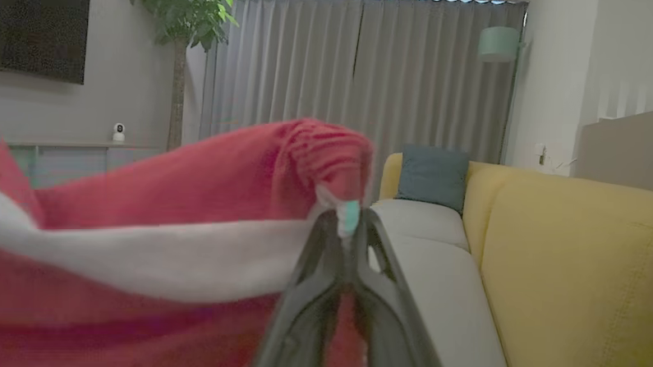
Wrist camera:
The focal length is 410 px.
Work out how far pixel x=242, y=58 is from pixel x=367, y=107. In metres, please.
1.4
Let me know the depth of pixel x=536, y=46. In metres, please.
2.8
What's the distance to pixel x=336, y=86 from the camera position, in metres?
3.9
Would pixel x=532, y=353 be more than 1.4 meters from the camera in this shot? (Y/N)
N
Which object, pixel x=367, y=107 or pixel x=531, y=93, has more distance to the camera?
pixel x=367, y=107
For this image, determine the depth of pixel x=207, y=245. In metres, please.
0.1
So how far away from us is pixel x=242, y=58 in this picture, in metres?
4.1
